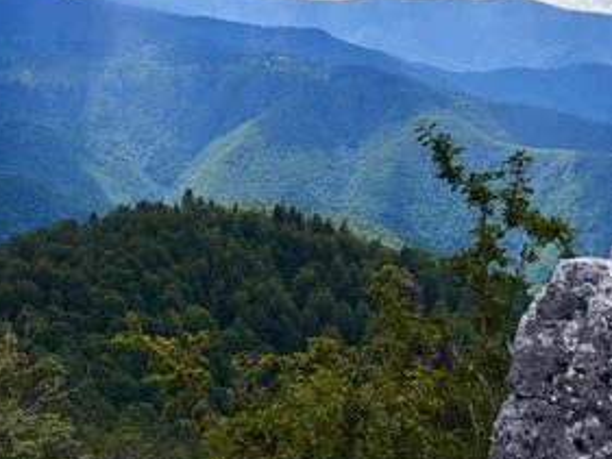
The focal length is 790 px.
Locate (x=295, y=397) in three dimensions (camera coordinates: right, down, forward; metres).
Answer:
(-0.24, 2.98, 14.58)

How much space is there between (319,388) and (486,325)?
3453 millimetres

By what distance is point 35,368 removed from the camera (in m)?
27.9

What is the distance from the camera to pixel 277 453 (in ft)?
47.7

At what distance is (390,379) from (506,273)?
312 centimetres

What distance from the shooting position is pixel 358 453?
13.9 m

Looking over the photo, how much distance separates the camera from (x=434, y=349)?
22.1 meters

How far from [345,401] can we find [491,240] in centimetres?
400

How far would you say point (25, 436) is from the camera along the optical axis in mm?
17839

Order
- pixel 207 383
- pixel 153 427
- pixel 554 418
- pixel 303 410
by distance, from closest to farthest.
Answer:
pixel 554 418 → pixel 303 410 → pixel 207 383 → pixel 153 427

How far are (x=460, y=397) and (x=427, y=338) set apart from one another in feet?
3.87

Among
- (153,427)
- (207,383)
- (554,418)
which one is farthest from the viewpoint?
(153,427)

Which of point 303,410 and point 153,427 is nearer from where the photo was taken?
point 303,410

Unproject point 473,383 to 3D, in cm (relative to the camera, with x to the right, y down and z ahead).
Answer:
(307, 287, 1576)

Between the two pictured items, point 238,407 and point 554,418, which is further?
point 238,407

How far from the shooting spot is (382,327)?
1693 cm

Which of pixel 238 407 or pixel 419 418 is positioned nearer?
pixel 419 418

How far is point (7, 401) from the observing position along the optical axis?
1902 cm

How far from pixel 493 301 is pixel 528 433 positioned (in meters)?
3.65

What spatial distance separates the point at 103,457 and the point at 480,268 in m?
17.1

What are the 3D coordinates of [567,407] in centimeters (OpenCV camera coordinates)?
(359, 247, 1196)

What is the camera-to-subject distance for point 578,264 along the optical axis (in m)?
12.5

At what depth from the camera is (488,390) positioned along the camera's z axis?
14992 millimetres
